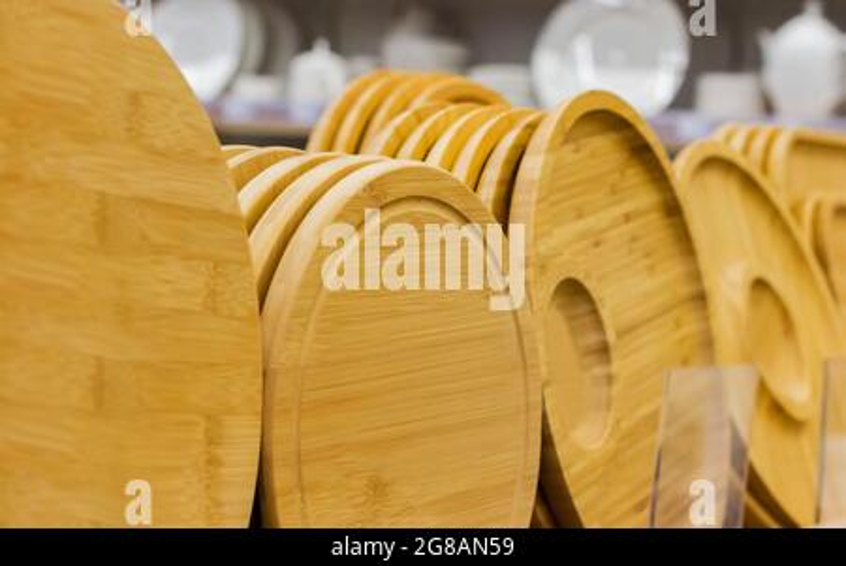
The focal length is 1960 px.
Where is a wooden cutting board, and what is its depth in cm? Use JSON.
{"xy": [604, 303], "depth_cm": 131.8}
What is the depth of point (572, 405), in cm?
128.1
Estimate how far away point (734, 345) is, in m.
1.524
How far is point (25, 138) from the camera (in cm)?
93.7
